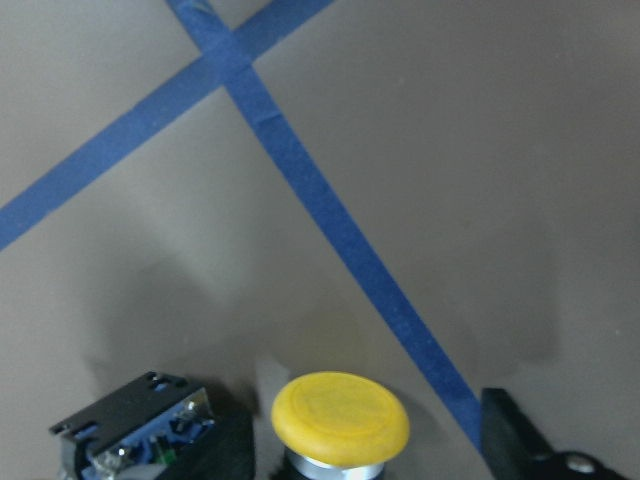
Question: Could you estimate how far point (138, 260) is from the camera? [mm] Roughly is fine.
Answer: 147 mm

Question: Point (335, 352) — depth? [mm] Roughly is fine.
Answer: 151 mm

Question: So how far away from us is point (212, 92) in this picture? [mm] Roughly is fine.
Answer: 138 mm

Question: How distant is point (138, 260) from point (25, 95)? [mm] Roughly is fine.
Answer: 59 mm

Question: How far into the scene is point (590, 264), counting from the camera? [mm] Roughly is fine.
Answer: 145 mm

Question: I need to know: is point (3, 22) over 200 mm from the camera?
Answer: no

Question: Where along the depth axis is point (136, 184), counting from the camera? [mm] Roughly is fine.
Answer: 143 mm

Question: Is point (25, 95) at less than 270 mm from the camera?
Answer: yes

